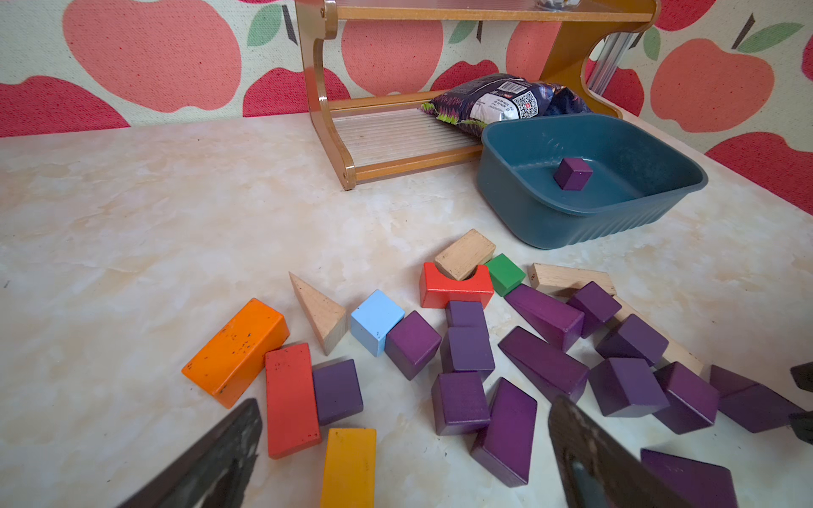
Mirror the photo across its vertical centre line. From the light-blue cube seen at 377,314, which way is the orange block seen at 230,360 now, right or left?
right
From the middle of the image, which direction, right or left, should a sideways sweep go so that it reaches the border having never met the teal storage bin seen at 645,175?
left
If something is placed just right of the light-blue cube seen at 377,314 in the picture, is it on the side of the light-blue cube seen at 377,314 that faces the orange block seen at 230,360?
no
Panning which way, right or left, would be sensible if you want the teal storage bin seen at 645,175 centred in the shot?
right
